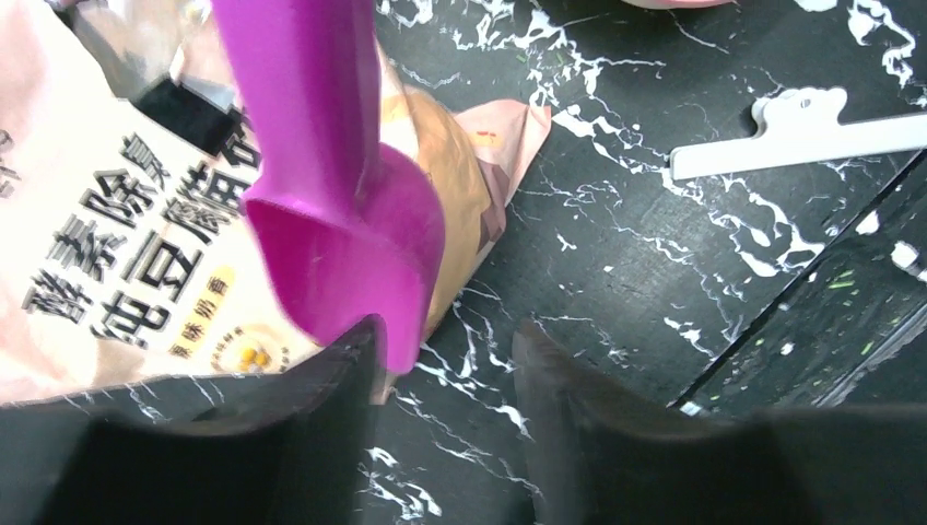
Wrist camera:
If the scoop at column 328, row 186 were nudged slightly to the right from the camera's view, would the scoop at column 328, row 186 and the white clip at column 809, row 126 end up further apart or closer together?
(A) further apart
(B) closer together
B
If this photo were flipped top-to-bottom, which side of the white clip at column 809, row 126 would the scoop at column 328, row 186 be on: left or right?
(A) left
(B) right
A
